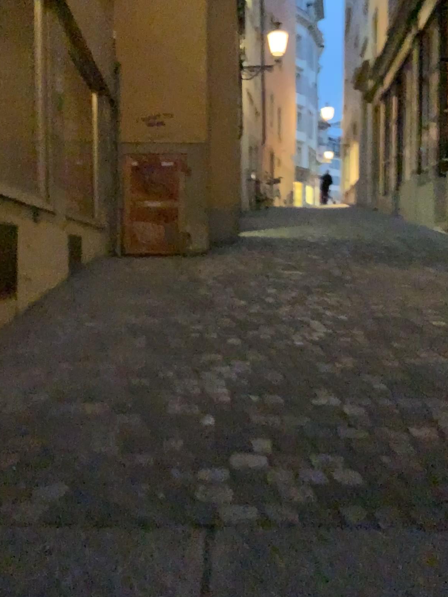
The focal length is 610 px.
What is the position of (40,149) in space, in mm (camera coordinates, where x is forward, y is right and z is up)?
(4676, -1412, 1146)

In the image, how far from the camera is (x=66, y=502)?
162cm

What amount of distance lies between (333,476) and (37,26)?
4.15 metres

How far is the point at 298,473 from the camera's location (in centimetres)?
178

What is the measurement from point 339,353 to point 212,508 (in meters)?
1.62

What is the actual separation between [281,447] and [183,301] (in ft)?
8.36

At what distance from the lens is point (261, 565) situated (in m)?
1.33

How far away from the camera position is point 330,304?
4.35 meters

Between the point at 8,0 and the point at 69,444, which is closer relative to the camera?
the point at 69,444

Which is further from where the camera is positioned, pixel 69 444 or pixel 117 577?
pixel 69 444

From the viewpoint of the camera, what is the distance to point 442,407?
91.2 inches

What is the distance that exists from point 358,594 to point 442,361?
6.16 ft

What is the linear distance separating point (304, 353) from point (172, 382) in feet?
2.49

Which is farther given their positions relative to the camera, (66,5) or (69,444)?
(66,5)

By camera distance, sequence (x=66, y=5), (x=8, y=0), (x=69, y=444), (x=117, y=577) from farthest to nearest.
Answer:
(x=66, y=5), (x=8, y=0), (x=69, y=444), (x=117, y=577)

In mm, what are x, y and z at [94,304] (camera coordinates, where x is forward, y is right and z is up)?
(4213, -883, -40)

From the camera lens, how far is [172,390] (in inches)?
99.0

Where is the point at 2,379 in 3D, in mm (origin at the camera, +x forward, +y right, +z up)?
(2640, -942, -343)

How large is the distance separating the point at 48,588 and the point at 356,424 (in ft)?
3.99

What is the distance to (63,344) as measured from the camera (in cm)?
320

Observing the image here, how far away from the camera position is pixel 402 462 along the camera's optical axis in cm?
186

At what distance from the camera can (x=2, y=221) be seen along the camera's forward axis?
3164 millimetres

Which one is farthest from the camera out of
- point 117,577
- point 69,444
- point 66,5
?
point 66,5
